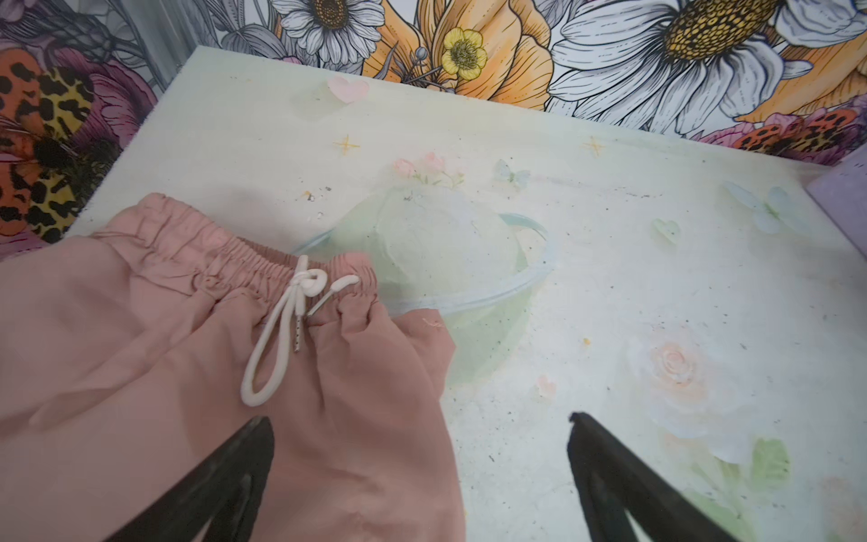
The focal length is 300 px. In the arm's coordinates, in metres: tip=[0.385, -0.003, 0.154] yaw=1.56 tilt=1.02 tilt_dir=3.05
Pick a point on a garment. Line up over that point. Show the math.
Garment: at (137, 307)
Spot straight below the gripper: (400, 446)
Gap right in the image ≈ -0.135 m
Gap up in the image ≈ 0.057 m
Image right, in the arm's axes = (cos(yaw), sin(yaw)) = (cos(1.56), sin(1.56)) = (0.011, 1.000)
Image up, in the arm's axes = (-sin(yaw), cos(yaw)) = (-1.000, 0.011)
Move = gap right * image right + gap up * image up = -0.135 * (0.011, 1.000) + 0.057 * (-1.000, 0.011) = (-0.058, -0.134) m
Target = tip + move = (0.385, -0.003) + (-0.058, -0.134) = (0.327, -0.137) m
Length of the move = sqrt((-0.058)^2 + (-0.134)^2) = 0.146 m
Lined up before moving (within 0.02 m)? 0.146 >= 0.02, so no
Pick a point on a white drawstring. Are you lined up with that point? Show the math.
White drawstring: at (308, 283)
Spot straight below the gripper: (400, 446)
Gap right in the image ≈ -0.059 m
Gap up in the image ≈ 0.081 m
Image right, in the arm's axes = (cos(yaw), sin(yaw)) = (cos(1.56), sin(1.56)) = (0.011, 1.000)
Image up, in the arm's axes = (-sin(yaw), cos(yaw)) = (-1.000, 0.011)
Move = gap right * image right + gap up * image up = -0.059 * (0.011, 1.000) + 0.081 * (-1.000, 0.011) = (-0.082, -0.058) m
Target = tip + move = (0.385, -0.003) + (-0.082, -0.058) = (0.303, -0.061) m
Length of the move = sqrt((-0.082)^2 + (-0.058)^2) = 0.100 m
Lined up (within 0.02 m)? 0.100 >= 0.02, so no
